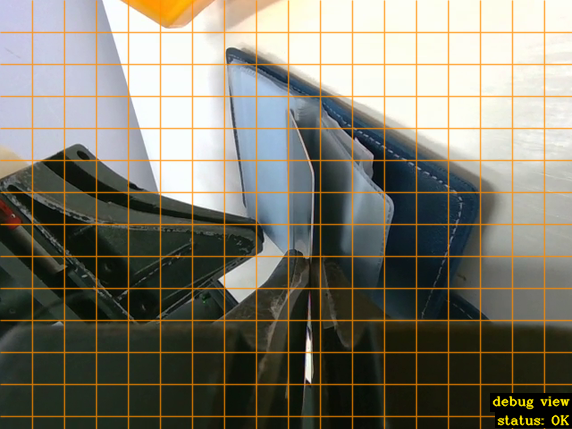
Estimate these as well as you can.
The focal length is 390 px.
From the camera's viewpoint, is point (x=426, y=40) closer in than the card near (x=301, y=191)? yes
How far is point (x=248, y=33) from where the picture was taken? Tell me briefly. 0.195 m.
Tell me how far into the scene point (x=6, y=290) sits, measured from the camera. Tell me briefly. About 0.211 m.
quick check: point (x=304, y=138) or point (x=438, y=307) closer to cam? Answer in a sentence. That would be point (x=438, y=307).
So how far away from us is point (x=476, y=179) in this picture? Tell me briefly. 0.102 m.
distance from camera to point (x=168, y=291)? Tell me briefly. 0.220 m from the camera.
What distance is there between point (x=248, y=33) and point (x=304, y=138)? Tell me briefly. Estimated: 0.079 m.
